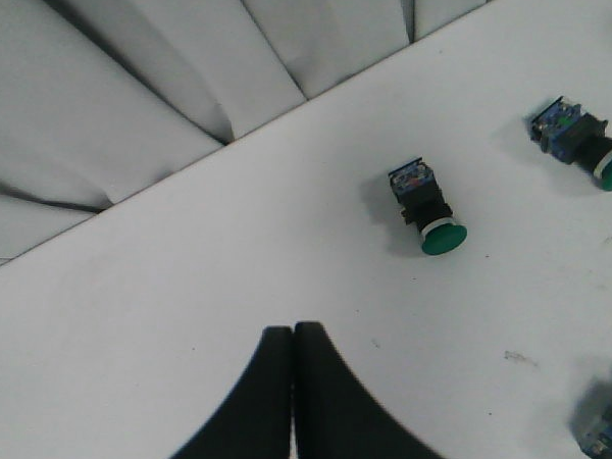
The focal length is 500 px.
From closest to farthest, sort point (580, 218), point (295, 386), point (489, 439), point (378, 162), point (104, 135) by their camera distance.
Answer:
point (295, 386) → point (489, 439) → point (580, 218) → point (104, 135) → point (378, 162)

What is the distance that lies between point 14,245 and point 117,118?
0.227 meters

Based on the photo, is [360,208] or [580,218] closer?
[580,218]

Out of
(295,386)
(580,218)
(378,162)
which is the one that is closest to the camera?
(295,386)

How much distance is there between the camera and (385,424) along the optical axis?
7.0cm

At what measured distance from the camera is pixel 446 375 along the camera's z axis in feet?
1.288

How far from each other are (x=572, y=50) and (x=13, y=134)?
47.4cm

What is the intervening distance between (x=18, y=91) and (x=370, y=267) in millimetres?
305

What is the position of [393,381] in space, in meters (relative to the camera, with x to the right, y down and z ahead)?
(0.069, 0.121, 0.403)

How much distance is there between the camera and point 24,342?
53.3cm

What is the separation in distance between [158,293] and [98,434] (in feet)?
0.450

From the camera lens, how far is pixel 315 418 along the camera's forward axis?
0.077m

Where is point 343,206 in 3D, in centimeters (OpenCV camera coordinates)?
(3.5, -2.2, 46.8)

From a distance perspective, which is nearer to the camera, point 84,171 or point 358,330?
point 358,330

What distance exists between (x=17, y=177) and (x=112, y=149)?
8.7 cm

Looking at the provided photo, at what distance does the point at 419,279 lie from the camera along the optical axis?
1.384 ft

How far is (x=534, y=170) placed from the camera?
1.373 ft

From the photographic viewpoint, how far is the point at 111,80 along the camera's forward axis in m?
0.381

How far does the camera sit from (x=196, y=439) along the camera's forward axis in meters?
0.066

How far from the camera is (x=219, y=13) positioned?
357 millimetres

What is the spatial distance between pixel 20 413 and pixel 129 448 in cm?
13.5

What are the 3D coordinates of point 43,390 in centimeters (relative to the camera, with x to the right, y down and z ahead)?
(-26.2, 16.0, 50.8)
